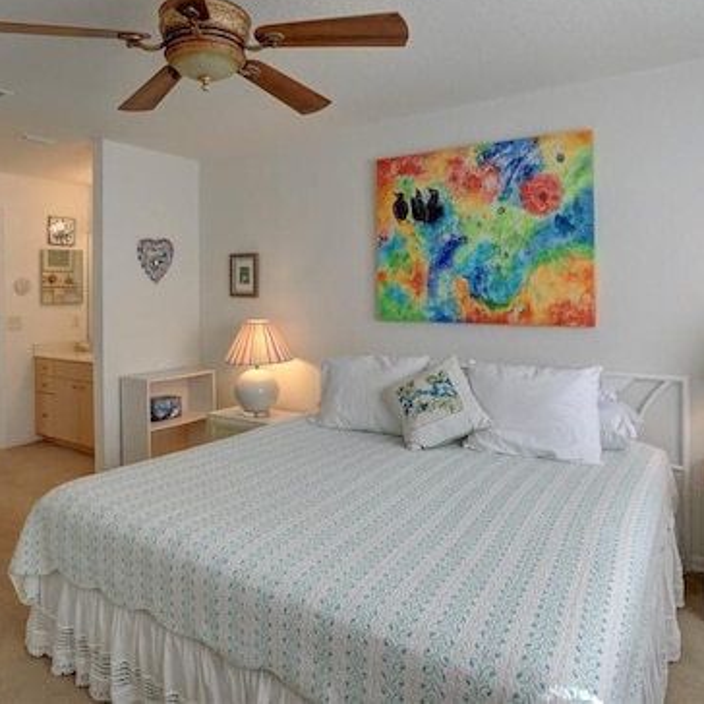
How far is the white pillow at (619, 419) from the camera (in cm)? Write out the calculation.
Edge pixels: (604, 387), (608, 451)
Actual span ≈ 28.9 cm
Span in the image = sqrt((608 - 604)^2 + (451 - 387)^2) = 64 px
Focal length ≈ 560 px
Depth = focal length * actual span / span in the image = 560 * 28.9 / 64 = 252.9 cm
